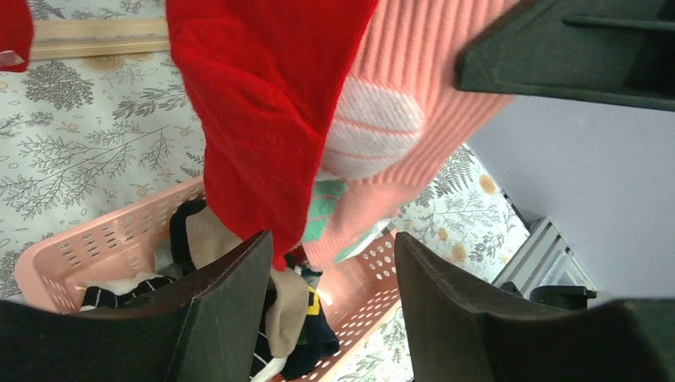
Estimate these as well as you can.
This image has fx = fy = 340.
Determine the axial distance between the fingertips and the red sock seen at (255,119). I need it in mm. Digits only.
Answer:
21
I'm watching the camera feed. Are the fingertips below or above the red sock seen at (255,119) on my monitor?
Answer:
below
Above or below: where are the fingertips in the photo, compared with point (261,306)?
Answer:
above
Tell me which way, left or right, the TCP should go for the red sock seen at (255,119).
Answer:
left
